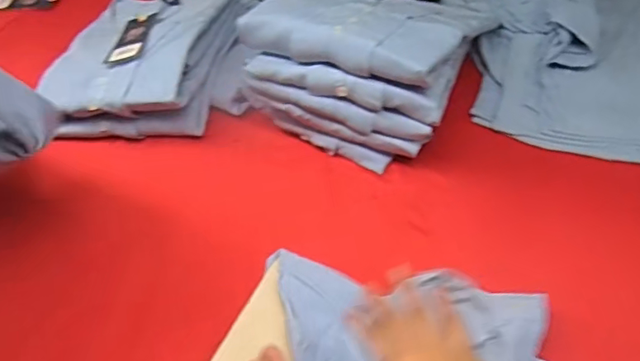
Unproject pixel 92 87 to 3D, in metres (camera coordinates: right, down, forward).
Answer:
(-0.266, -0.109, 0.630)

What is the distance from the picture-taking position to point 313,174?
587 millimetres

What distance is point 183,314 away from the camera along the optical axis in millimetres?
502

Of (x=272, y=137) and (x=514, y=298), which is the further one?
(x=272, y=137)

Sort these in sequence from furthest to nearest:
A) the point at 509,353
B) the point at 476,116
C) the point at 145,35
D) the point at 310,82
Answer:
1. the point at 145,35
2. the point at 476,116
3. the point at 310,82
4. the point at 509,353

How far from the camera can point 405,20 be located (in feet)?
1.780

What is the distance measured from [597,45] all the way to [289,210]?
40.9 cm

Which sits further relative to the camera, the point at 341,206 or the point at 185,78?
the point at 185,78

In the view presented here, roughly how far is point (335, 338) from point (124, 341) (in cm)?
19.2

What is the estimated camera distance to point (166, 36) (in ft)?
2.140

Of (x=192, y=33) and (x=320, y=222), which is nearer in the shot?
(x=320, y=222)

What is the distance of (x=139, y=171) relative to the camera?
0.616 meters

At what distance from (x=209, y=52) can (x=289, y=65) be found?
176mm

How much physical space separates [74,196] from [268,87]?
0.247 m

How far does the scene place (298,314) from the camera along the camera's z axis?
1.531ft

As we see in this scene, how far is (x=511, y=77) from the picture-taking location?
62.5 cm

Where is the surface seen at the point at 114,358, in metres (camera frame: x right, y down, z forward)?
(-0.179, 0.155, 0.478)

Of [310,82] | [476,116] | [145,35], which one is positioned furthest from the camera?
[145,35]

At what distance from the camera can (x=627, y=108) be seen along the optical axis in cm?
57.8

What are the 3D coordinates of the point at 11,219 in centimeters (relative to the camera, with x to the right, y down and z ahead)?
(-32.6, 4.0, 57.9)

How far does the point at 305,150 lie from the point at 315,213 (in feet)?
0.275

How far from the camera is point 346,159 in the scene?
591 millimetres

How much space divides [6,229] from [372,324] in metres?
0.395
